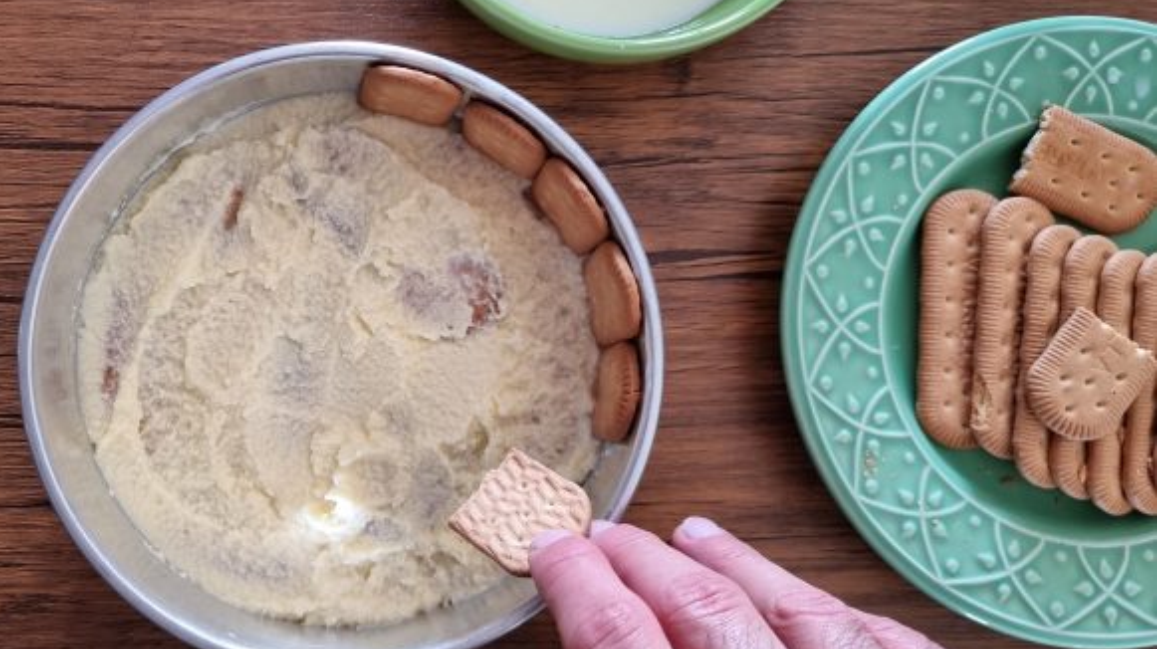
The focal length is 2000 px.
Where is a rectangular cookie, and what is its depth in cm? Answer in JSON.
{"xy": [1036, 345], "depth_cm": 66.6}
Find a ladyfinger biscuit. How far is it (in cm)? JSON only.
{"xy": [1072, 303], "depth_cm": 66.4}
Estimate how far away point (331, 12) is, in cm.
65.9
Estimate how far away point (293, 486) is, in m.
0.642
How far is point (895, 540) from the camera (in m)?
0.654
